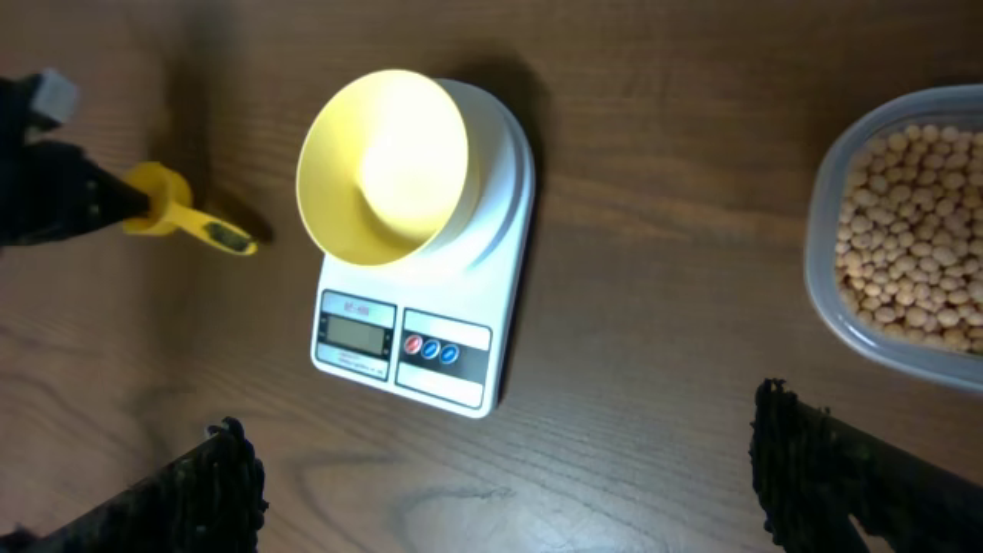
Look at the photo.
Increasing the gripper's distance from the white scale @ (410, 317) requires a lateral move to the right.
Best lateral move for the gripper to line up with the small display: left.
